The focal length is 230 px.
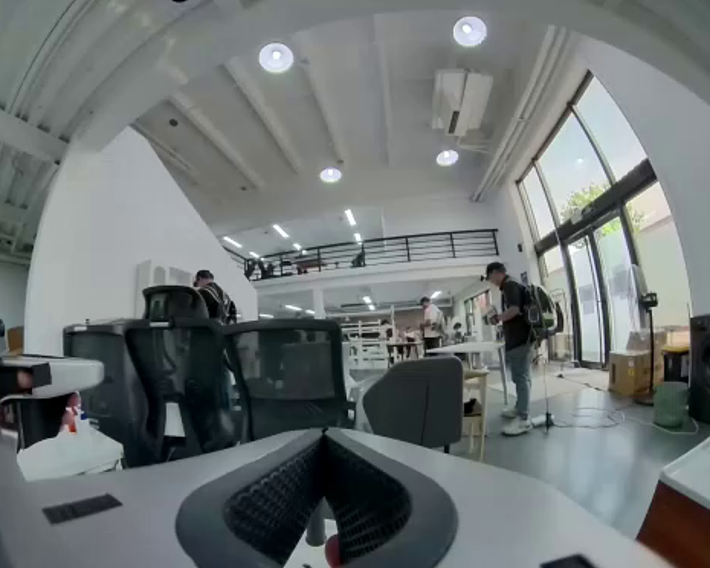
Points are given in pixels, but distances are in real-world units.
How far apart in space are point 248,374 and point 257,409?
16.8cm

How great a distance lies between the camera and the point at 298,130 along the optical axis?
4673mm

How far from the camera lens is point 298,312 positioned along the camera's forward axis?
6532mm

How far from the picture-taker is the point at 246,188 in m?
5.785

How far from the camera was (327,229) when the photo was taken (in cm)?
642.4

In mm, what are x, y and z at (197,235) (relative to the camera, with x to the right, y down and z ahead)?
(-2289, -769, 2954)

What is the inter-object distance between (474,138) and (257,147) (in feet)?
16.249

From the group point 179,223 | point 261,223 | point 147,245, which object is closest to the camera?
point 147,245

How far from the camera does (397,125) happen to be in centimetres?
462.5

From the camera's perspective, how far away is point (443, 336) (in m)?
4.046

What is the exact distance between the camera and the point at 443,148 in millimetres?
5139

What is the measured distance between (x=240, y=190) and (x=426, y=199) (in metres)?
5.047

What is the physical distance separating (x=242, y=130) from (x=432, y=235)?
516.4 cm

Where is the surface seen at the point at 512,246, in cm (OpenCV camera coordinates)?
(382.2, -97.7, 515.9)

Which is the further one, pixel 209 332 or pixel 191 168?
pixel 191 168

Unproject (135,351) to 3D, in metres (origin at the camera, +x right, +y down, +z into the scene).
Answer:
(-0.968, 0.276, 0.727)

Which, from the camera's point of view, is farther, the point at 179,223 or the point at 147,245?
the point at 179,223

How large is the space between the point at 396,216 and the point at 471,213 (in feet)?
6.694

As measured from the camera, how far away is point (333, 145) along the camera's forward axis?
4.961 metres

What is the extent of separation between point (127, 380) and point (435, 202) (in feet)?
22.274

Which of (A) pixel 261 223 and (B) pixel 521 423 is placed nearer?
(B) pixel 521 423

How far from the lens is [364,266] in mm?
5917

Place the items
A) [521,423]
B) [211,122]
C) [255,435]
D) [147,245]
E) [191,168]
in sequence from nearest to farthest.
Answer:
[255,435] < [521,423] < [147,245] < [211,122] < [191,168]
